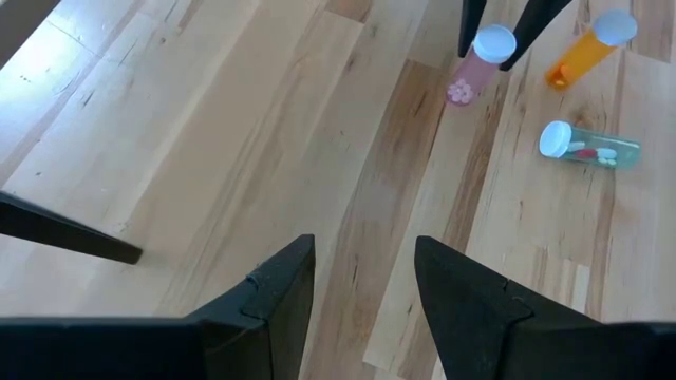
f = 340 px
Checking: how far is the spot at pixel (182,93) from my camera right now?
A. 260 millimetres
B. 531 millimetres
A.
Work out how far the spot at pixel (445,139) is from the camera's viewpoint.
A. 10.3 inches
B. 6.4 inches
A.
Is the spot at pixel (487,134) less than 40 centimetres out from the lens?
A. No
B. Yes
B.
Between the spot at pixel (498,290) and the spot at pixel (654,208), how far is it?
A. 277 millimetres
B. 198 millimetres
A.
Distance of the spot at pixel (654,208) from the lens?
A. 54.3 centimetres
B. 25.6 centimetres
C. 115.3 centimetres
B.
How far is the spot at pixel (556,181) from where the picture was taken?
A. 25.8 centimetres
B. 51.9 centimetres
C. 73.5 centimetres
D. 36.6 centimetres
A.
